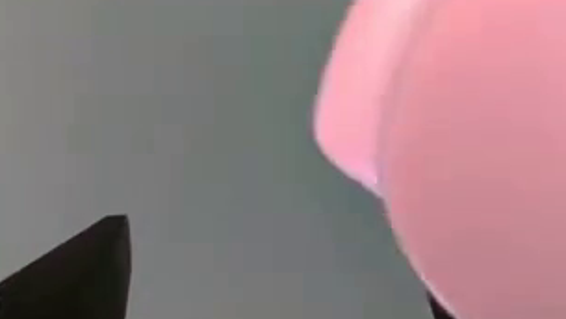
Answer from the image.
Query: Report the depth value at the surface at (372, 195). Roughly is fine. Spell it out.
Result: One hundred forty-seven millimetres
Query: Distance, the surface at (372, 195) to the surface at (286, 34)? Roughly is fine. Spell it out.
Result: Forty-four millimetres
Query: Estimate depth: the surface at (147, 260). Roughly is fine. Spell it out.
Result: One hundred sixty millimetres
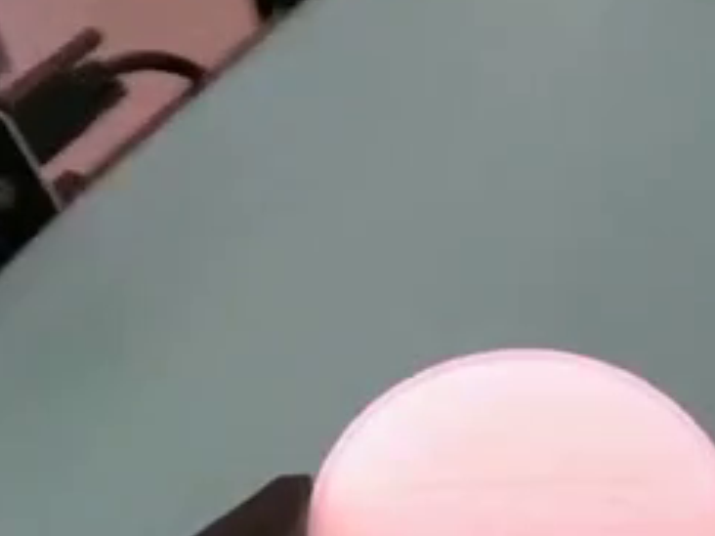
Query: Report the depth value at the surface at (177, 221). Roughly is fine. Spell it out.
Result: Two hundred seventy-four millimetres
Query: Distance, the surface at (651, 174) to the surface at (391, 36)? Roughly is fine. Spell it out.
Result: One hundred one millimetres
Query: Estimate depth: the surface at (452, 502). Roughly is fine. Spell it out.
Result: Ninety-two millimetres
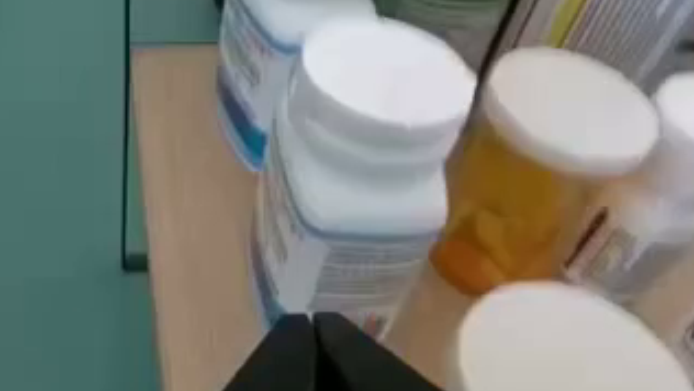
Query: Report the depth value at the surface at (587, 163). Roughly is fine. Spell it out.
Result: One hundred eighty-six millimetres
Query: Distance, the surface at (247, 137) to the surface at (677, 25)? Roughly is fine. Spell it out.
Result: One hundred forty millimetres
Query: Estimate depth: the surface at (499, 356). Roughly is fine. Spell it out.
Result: One hundred thirty-five millimetres
